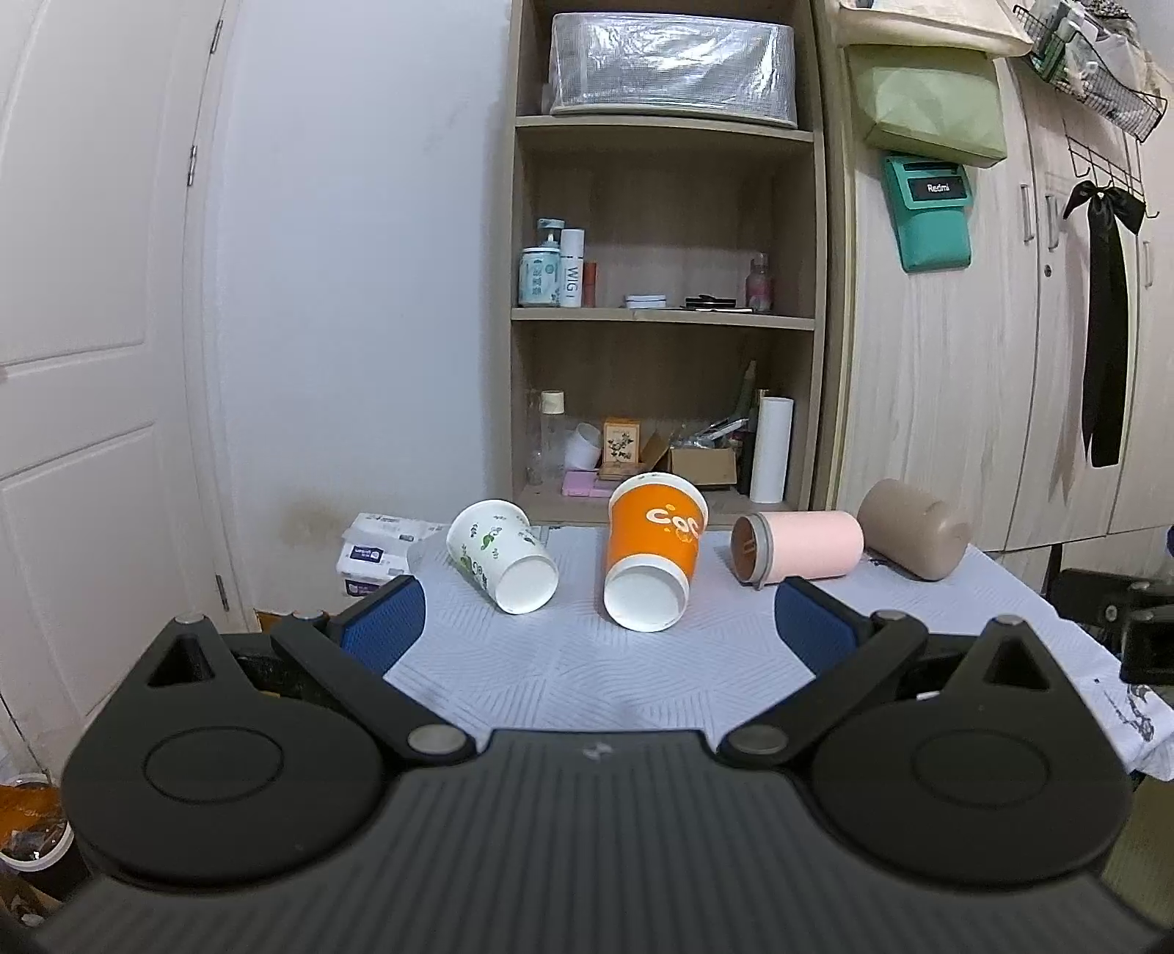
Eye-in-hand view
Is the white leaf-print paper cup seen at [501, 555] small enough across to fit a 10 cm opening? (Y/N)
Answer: Y.
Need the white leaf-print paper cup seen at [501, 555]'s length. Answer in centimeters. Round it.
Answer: Tip to tip, the white leaf-print paper cup seen at [501, 555] measures about 10 cm.
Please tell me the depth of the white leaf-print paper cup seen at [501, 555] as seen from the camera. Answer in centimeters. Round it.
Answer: The camera sees the white leaf-print paper cup seen at [501, 555] at a depth of 40 cm.
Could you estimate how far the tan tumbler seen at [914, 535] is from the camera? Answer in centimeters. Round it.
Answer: The distance between the lens and the tan tumbler seen at [914, 535] is 44 cm.
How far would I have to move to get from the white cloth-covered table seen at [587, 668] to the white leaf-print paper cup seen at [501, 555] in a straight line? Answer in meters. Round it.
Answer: The white cloth-covered table seen at [587, 668] and the white leaf-print paper cup seen at [501, 555] sit about 0.11 m from each other.
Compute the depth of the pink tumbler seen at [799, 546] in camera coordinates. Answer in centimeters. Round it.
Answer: The z-distance from the camera to the pink tumbler seen at [799, 546] is 43 cm.
